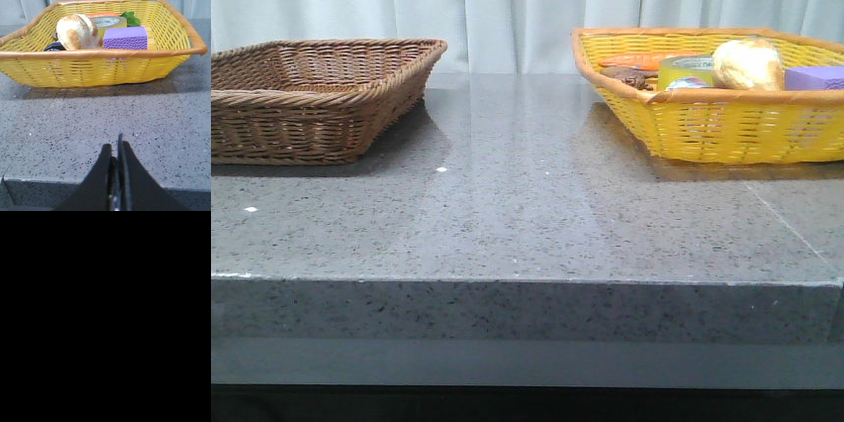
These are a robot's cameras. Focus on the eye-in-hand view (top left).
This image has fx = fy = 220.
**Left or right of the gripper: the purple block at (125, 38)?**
Right.

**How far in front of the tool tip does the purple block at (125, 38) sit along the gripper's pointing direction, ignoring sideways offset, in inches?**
8.0in.

